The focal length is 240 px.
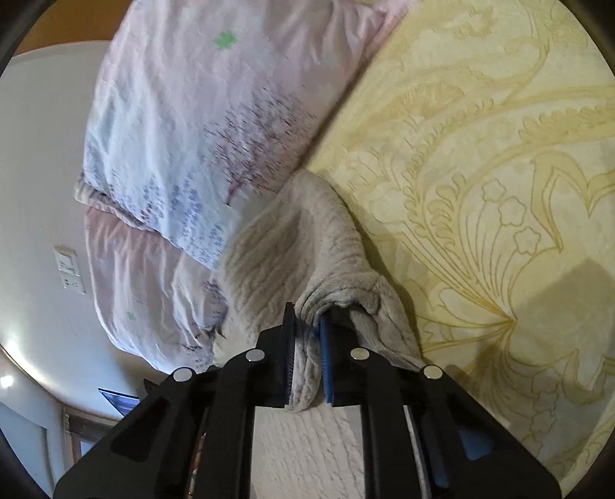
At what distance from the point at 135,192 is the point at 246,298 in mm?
261

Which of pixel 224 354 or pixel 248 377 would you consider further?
pixel 224 354

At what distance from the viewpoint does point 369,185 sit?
143 millimetres

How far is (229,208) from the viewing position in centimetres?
25.3

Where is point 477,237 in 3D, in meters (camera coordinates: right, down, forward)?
(0.067, -0.005, 0.076)

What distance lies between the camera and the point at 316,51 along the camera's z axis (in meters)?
0.152

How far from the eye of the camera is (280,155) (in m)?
0.219

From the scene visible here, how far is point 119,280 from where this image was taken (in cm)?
35.6

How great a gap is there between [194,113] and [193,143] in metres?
0.032

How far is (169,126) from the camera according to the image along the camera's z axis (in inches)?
7.50

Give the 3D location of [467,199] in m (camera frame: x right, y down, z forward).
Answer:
(0.068, -0.022, 0.082)

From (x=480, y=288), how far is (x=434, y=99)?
0.348 feet

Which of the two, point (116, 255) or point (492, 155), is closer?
point (492, 155)

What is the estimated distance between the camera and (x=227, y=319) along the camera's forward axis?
39.6 cm

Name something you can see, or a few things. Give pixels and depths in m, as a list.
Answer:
- yellow floral bedsheet (499, 172): 0.069 m
- quilt (184, 146): 0.204 m

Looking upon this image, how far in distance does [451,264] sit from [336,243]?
2.54 inches

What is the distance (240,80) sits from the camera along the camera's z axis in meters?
0.164

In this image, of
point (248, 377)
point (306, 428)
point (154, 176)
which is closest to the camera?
point (248, 377)
